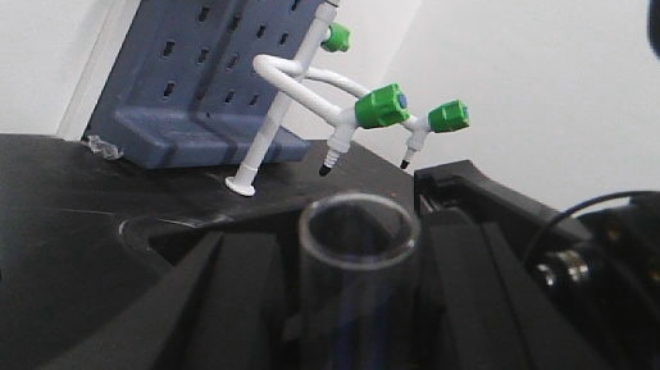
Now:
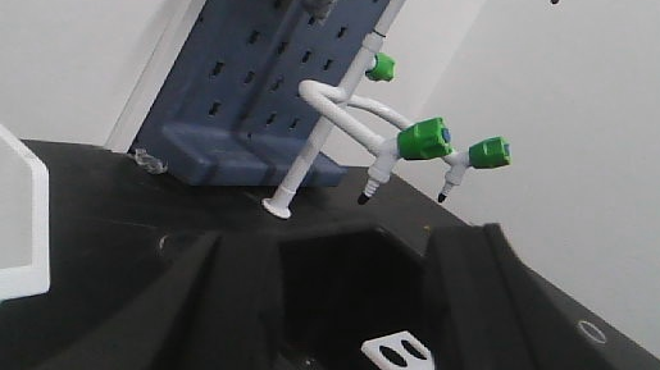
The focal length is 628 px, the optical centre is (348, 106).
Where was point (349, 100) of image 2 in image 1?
[306, 73]
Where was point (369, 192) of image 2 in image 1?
[330, 163]
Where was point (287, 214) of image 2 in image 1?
[251, 191]
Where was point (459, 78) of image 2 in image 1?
[417, 45]
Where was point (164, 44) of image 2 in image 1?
[109, 26]
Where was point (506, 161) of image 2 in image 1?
[466, 124]
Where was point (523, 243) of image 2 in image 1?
hidden
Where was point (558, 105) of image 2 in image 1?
[515, 66]
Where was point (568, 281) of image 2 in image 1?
hidden
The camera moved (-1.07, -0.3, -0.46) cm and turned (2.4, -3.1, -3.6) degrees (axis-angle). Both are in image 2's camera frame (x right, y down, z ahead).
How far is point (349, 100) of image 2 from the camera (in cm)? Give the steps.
Same point in image 1: (306, 73)
Lens distortion: small
With the camera's turn undone = (306, 73) rotated by (-2.4, 3.1, 3.6) degrees = (341, 98)
Disparity in x = 341 - 349 = -8 px, too small to triangulate
Estimated depth: about 84.3 cm
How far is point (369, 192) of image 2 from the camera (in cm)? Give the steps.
Same point in image 1: (330, 163)
Lens distortion: small
With the camera's turn undone = (330, 163) rotated by (-2.4, 3.1, 3.6) degrees = (360, 189)
Disparity in x = 360 - 369 = -9 px, too small to triangulate
Estimated depth: about 68.3 cm
